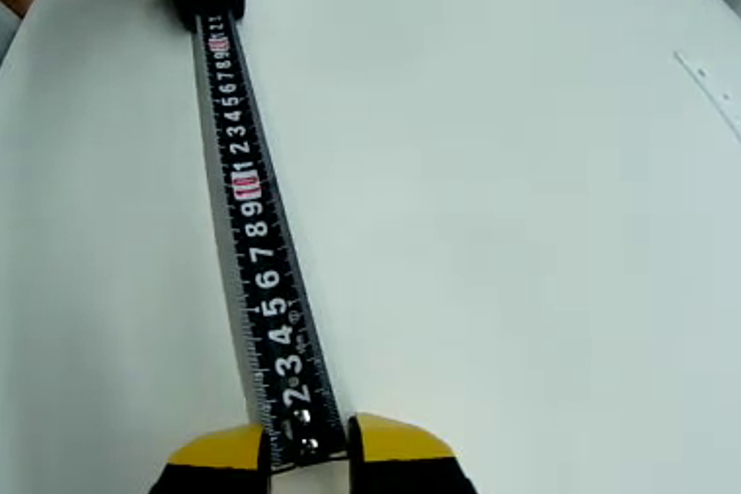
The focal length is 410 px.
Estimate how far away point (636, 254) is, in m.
0.159
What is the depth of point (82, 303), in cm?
14.7
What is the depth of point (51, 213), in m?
0.168
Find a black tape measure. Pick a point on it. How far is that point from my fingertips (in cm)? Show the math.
Where the fingertips would meet: at (328, 416), depth: about 12.5 cm
Black tape measure: at (272, 315), depth: about 13.5 cm
Forward = object depth - fingertip depth = 13.5 - 12.5 = 1.0 cm
Right of the fingertips: about -1.9 cm
Down from the fingertips: about -3.2 cm
Straight-line distance = sqrt(forward^2 + right^2 + down^2) = sqrt(1.0^2 + (-1.9)^2 + (-3.2)^2) = 3.9 cm
